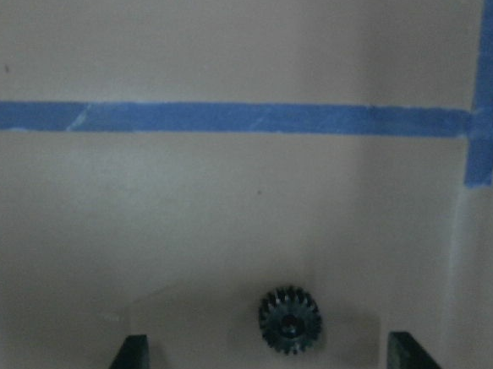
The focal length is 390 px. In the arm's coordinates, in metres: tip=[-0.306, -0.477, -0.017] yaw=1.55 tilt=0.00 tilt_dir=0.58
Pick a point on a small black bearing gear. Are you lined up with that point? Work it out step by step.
Small black bearing gear: pixel (290, 319)
Spot straight below the gripper: (265, 341)
Gap right in the picture ≈ 0.008 m
Gap up in the picture ≈ 0.017 m
Picture right, in the arm's axes = (cos(yaw), sin(yaw)) = (cos(1.55), sin(1.55)) = (0.021, 1.000)
Picture up, in the arm's axes = (-sin(yaw), cos(yaw)) = (-1.000, 0.021)
Move = gap right × picture right + gap up × picture up = 0.008 × (0.021, 1.000) + 0.017 × (-1.000, 0.021) = (-0.017, 0.008) m
New position = tip + move = (-0.306, -0.477) + (-0.017, 0.008) = (-0.323, -0.469) m
Distance to move = √((-0.017)² + 0.008²) = 0.019 m
Lined up (within 0.02 m)? 0.019 < 0.02, so yes
